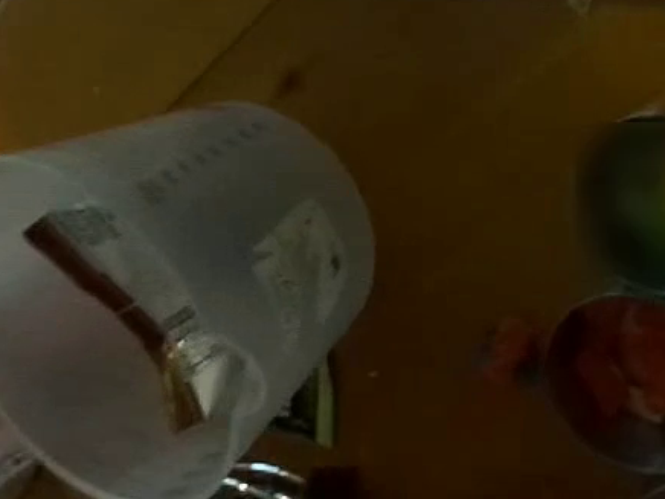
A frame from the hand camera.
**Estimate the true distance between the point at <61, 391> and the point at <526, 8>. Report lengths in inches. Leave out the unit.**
8.8

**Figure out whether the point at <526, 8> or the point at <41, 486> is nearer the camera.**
point at <526, 8>

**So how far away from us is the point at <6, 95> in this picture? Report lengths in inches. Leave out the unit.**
21.4

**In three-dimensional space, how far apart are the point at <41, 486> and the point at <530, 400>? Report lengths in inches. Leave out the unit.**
13.3

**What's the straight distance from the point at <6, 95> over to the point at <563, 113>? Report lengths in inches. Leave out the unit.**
10.8

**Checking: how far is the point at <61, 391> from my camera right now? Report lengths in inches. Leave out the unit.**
17.3

